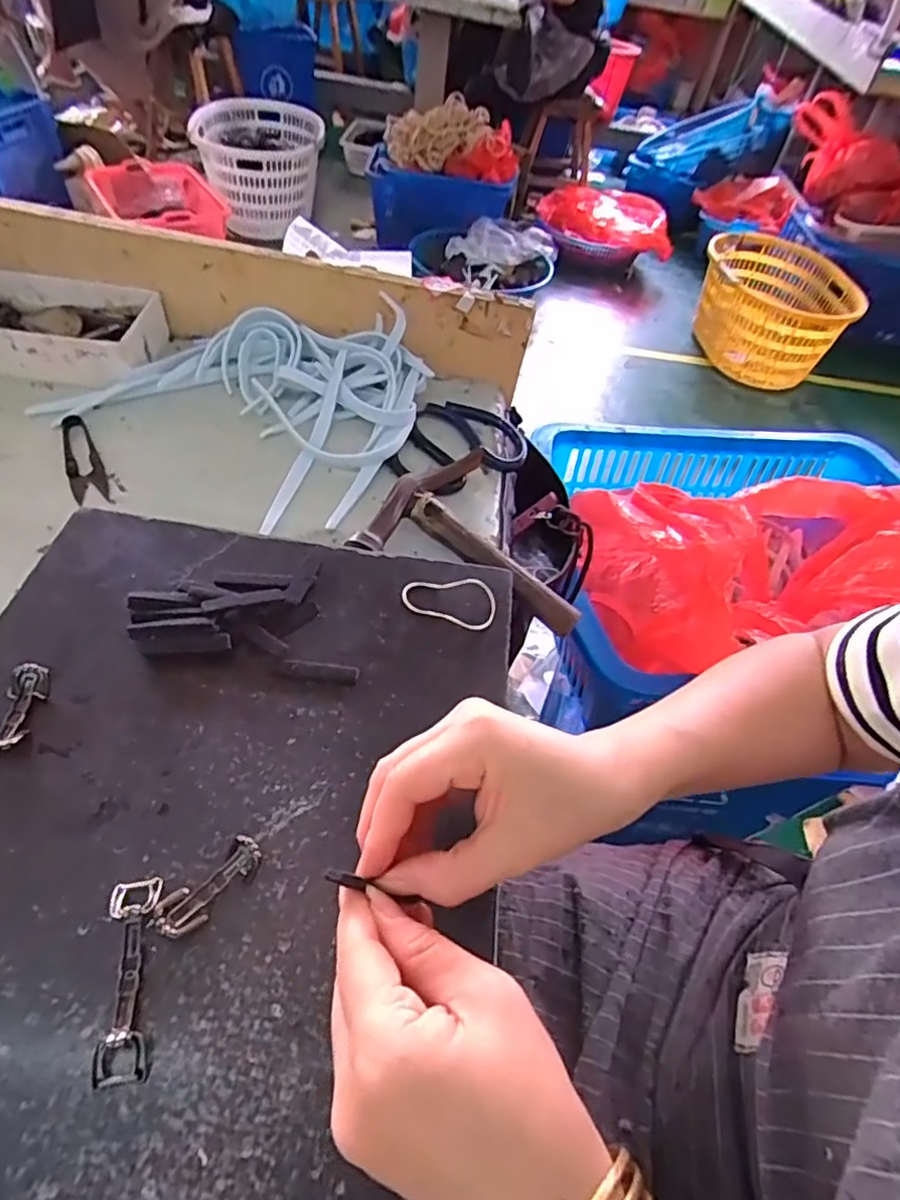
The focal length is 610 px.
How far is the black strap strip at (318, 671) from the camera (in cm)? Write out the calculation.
Endpoints: (276, 667), (359, 677)
Actual size ~ 4.8 cm
Size in the image = sqrt((359 - 276)**2 + (677 - 667)**2) = 84 px
Depth = focal length * actual size / size in the image = 610 * 4.8 / 84 = 34.9 cm
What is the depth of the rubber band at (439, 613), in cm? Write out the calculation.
Endpoints: (403, 586), (495, 615)
Actual size ~ 6.3 cm
Size in the image = sqrt((495 - 403)**2 + (615 - 586)**2) = 96 px
Depth = focal length * actual size / size in the image = 610 * 6.3 / 96 = 40.0 cm
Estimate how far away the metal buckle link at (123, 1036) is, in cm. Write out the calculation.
Endpoints: (134, 881), (116, 1087)
Actual size ~ 8.5 cm
Size in the image = sqrt((134 - 116)**2 + (1087 - 881)**2) = 207 px
Depth = focal length * actual size / size in the image = 610 * 8.5 / 207 = 25.0 cm
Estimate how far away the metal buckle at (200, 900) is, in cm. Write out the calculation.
Endpoints: (158, 933), (260, 847)
Actual size ~ 6.0 cm
Size in the image = sqrt((260 - 158)**2 + (933 - 847)**2) = 133 px
Depth = focal length * actual size / size in the image = 610 * 6.0 / 133 = 27.5 cm
